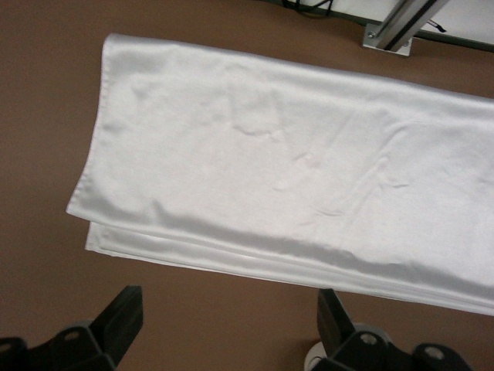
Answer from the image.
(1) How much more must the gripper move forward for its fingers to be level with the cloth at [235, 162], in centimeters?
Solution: 33.3 centimeters
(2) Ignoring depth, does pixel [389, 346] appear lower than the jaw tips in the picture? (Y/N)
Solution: Y
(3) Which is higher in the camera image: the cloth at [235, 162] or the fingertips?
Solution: the cloth at [235, 162]
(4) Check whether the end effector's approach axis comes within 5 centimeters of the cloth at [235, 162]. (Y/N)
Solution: N
